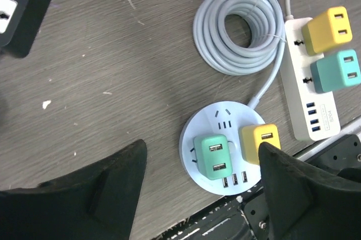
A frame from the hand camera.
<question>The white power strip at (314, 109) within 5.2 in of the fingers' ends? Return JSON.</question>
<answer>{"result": false}</answer>
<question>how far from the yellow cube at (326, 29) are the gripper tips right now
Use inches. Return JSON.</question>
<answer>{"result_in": 8.1}</answer>
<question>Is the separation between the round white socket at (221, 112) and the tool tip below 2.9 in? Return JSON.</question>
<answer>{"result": false}</answer>
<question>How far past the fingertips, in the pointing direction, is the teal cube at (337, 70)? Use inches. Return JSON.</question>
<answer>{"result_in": 4.5}</answer>
